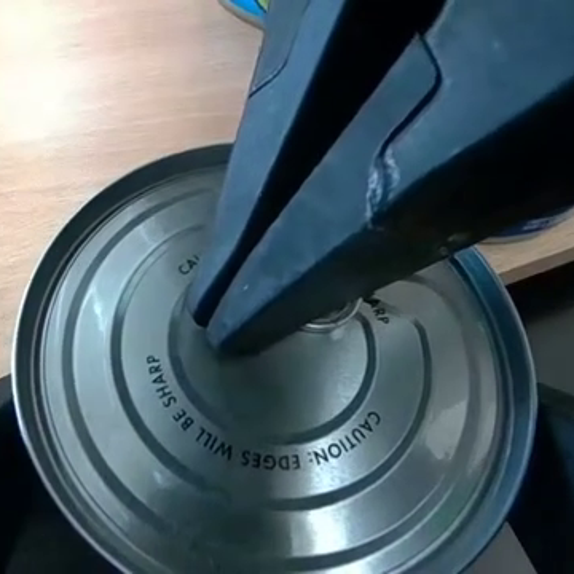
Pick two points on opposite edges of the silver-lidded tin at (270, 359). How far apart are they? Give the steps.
Actual size ~ 8.4 cm
Endpoints: (13, 359), (530, 359)
Size in the image = 530 - 13 = 517 px
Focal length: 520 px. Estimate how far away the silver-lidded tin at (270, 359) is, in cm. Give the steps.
Distance = focal length * actual size / size in the image = 520 * 8.4 / 517 = 8.4 cm
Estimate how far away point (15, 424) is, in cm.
8.5
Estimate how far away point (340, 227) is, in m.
0.06
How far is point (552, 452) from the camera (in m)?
0.08
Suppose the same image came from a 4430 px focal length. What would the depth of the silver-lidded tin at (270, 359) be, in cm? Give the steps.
Distance = focal length * actual size / size in the image = 4430 * 8.4 / 517 = 72.0 cm
